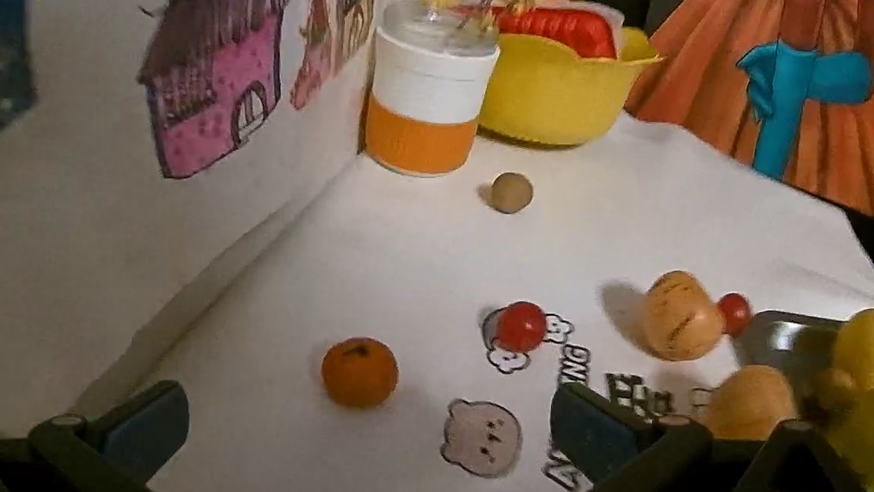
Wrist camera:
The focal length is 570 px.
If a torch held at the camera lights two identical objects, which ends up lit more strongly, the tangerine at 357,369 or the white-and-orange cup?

the tangerine

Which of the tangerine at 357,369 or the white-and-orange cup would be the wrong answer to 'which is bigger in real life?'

the tangerine

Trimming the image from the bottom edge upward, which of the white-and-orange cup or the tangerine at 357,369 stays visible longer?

the white-and-orange cup

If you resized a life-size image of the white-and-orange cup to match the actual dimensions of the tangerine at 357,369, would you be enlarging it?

no

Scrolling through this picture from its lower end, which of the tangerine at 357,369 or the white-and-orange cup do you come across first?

the tangerine

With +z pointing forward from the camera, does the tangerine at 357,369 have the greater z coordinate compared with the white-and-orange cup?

no

